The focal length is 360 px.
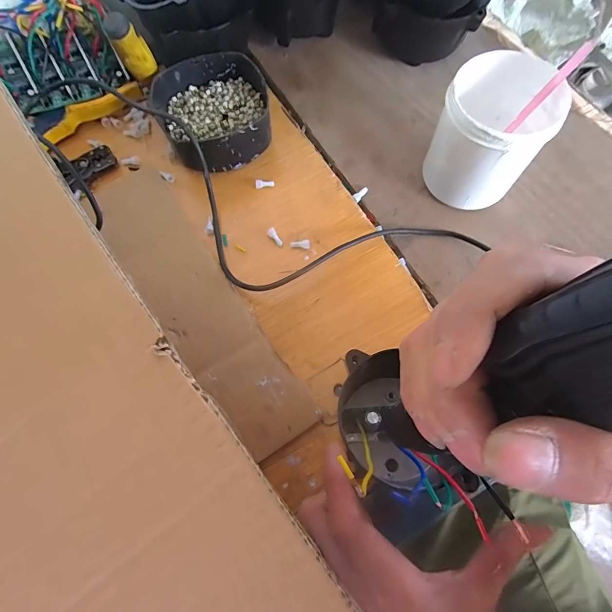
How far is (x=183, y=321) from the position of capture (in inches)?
13.38

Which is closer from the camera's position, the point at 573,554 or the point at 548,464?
the point at 548,464

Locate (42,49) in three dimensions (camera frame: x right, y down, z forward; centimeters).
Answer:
(-29.9, -29.0, 40.3)

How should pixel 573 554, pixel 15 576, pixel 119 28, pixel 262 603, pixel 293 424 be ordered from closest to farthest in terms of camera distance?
pixel 262 603, pixel 15 576, pixel 293 424, pixel 119 28, pixel 573 554

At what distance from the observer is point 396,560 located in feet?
0.64

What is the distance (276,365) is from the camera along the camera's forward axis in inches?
12.67

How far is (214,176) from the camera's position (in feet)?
1.30

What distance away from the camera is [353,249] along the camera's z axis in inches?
14.27

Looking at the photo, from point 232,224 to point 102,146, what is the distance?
192 mm

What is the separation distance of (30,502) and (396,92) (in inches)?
20.15

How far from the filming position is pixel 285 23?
430 mm

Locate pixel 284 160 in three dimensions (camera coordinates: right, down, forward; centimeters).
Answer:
(-2.5, -16.7, 40.6)

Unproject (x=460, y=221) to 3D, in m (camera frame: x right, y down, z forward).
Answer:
(0.163, -0.089, 0.375)

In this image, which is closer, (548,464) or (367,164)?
(548,464)

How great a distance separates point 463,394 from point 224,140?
0.34 m

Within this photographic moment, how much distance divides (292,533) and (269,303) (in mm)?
234

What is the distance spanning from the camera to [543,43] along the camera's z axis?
0.64 m

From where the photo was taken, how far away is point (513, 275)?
0.11m

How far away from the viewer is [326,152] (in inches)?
16.24

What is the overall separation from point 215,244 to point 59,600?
0.29 metres

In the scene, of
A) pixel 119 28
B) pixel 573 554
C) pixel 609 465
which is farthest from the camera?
pixel 573 554

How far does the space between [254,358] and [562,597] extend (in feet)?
1.39

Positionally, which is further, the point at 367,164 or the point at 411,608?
the point at 367,164
